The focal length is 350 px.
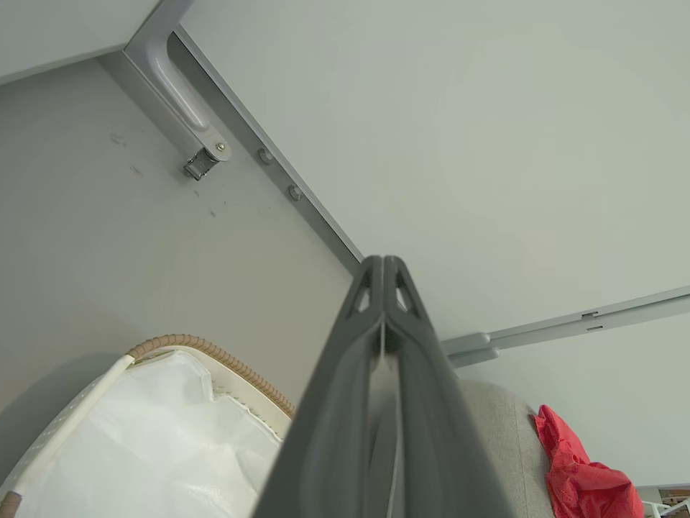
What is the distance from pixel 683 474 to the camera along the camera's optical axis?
3.646ft

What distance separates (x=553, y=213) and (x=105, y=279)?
29.12 inches

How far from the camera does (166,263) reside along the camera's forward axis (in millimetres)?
542

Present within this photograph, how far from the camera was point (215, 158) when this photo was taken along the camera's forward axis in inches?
23.10

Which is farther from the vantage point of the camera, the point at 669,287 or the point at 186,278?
the point at 669,287

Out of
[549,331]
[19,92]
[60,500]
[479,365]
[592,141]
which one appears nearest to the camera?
[60,500]

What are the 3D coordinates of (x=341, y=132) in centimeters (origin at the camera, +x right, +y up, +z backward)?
(-0.6, 23.6, -64.5)

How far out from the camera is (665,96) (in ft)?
1.504

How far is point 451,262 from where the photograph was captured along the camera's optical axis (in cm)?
77.9

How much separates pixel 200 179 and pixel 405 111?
0.382 metres

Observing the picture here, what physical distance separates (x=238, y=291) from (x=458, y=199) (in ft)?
1.462

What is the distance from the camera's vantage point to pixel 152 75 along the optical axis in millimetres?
516

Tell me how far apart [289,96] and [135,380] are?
1.648 feet

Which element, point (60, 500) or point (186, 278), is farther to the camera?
point (186, 278)

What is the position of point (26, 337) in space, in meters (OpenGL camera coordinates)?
(-0.345, -0.085, -0.391)

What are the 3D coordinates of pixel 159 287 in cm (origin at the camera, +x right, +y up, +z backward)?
(-26.6, -4.1, -52.1)

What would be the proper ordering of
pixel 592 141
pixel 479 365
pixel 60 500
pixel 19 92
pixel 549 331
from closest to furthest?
1. pixel 60 500
2. pixel 19 92
3. pixel 592 141
4. pixel 549 331
5. pixel 479 365

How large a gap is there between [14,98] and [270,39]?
360 millimetres

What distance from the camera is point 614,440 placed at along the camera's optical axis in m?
1.073

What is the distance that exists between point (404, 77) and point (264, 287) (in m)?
0.445

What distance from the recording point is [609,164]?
1.805 ft

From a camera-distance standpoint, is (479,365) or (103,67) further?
(479,365)

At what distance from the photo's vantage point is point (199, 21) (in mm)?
580
